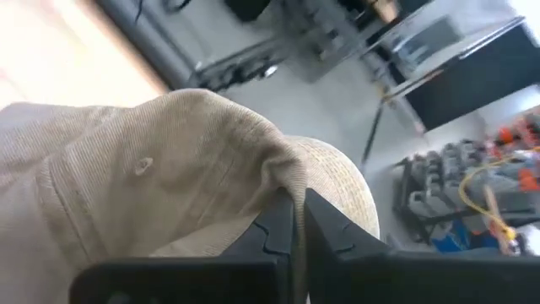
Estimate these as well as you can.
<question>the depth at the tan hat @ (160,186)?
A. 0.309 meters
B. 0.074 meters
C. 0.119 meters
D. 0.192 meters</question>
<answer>C</answer>
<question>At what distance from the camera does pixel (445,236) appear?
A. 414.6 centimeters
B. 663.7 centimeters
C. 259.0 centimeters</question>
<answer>C</answer>
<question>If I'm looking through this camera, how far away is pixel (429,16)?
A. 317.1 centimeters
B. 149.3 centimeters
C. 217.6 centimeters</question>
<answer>A</answer>
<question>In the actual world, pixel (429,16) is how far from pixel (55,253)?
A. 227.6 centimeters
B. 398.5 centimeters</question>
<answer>B</answer>
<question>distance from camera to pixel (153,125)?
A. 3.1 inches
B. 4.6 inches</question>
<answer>B</answer>
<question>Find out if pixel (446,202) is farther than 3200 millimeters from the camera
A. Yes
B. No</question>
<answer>B</answer>
